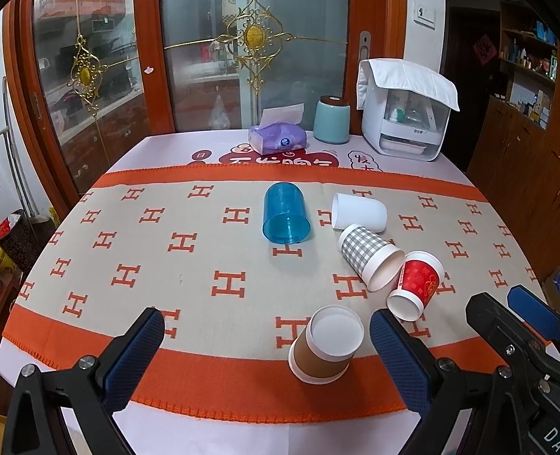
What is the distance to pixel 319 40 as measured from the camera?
2.000 ft

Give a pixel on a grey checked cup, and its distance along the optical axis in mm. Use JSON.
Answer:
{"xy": [367, 254], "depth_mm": 308}

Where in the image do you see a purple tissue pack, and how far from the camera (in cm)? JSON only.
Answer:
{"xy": [278, 136], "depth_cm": 61.2}

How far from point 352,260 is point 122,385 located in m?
0.316

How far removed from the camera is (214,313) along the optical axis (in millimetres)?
296

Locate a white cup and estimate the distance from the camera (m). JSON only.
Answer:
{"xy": [359, 212], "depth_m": 0.384}

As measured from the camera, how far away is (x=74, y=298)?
0.282 m

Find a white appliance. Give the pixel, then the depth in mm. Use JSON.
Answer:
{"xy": [405, 127], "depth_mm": 591}

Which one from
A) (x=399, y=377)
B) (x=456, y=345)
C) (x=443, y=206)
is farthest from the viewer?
(x=443, y=206)

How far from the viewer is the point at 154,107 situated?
2.330 ft

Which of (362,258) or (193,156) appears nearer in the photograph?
(362,258)

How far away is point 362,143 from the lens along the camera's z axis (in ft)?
2.393

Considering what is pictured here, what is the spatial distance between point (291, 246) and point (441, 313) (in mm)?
265

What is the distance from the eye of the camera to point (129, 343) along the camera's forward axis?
0.072m

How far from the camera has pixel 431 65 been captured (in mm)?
594

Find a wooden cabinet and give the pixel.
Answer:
(525,162)

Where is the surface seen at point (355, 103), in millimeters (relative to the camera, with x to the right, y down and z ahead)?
(257, -414, 720)

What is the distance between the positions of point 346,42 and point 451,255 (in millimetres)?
693

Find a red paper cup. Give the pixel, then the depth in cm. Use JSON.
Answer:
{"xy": [416, 290], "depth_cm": 26.6}

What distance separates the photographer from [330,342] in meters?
0.196

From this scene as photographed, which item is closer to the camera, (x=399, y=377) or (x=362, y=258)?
(x=399, y=377)

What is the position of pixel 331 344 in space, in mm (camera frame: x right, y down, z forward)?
(46, 101, 194)

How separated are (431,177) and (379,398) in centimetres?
61.0
